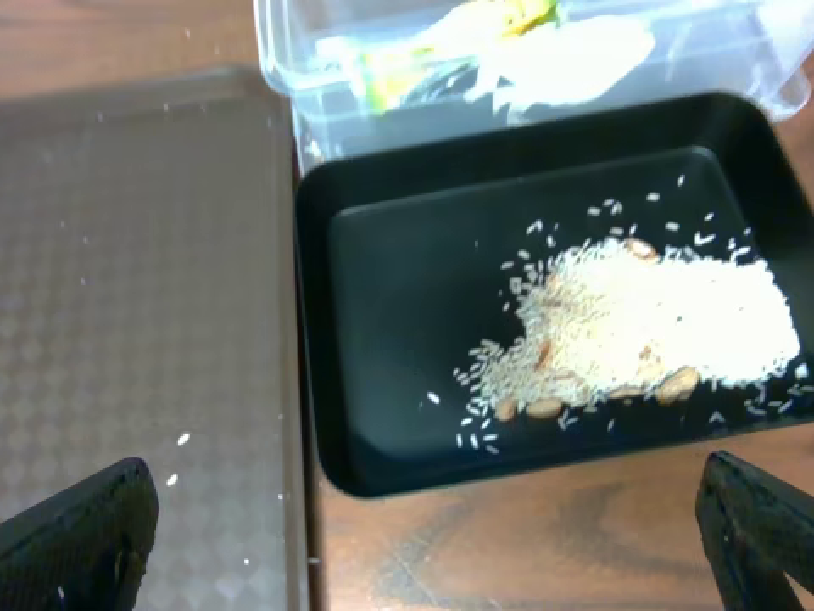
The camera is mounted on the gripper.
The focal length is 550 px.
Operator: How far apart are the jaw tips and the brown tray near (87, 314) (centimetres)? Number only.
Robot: 32
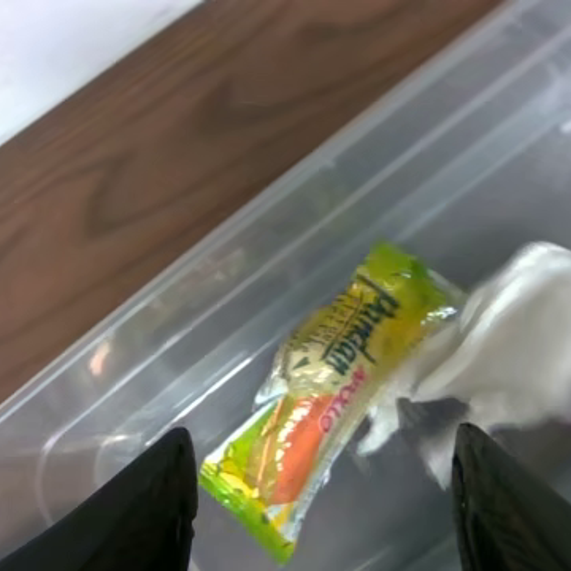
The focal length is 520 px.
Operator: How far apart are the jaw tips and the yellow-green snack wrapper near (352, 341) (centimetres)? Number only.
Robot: 12
